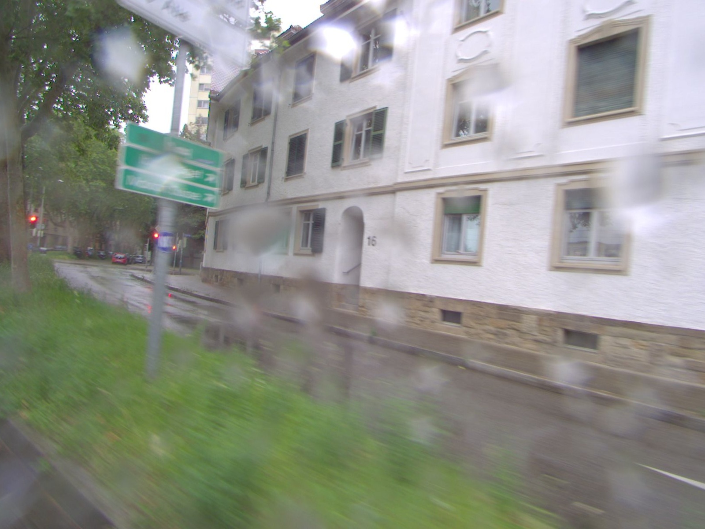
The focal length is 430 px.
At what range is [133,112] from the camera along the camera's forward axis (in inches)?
158

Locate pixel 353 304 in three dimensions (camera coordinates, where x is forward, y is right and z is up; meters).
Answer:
(14.37, 0.02, -1.29)

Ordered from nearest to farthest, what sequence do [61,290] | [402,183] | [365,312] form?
[61,290], [402,183], [365,312]

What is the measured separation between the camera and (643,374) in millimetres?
7548

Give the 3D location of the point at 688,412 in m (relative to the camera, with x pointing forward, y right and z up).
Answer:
(5.43, 4.25, -1.80)

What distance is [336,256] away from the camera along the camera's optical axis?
14.9 meters

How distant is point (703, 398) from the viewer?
19.9ft

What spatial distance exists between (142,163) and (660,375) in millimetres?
8428

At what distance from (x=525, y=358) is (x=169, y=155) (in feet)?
22.4

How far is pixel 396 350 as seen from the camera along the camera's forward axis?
27.8 feet

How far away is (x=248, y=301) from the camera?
1513cm

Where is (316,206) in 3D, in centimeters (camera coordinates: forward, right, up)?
(1599, -133, 202)

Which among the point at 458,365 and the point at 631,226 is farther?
the point at 631,226

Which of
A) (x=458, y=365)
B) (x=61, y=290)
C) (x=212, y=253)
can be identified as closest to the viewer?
(x=458, y=365)

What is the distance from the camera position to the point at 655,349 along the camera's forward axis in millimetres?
7752

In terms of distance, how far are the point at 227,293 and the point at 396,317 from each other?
8.51 metres

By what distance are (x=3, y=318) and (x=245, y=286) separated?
46.8ft

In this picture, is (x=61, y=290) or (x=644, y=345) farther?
(x=61, y=290)

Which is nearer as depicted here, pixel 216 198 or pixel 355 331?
pixel 216 198

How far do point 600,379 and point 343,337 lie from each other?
4.94 meters

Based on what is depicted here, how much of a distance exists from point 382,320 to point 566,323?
4.82 m

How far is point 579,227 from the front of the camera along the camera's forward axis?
9514 mm

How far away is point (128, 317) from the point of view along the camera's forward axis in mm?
7032
